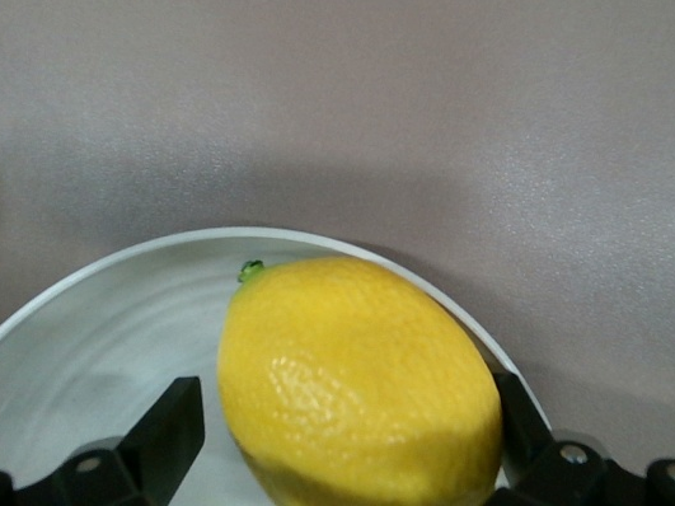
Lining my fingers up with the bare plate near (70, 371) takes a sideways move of 9.0 cm to the left.
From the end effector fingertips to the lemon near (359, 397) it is 5.2 cm.
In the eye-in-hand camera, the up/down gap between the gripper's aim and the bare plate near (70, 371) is 0.6 cm up.
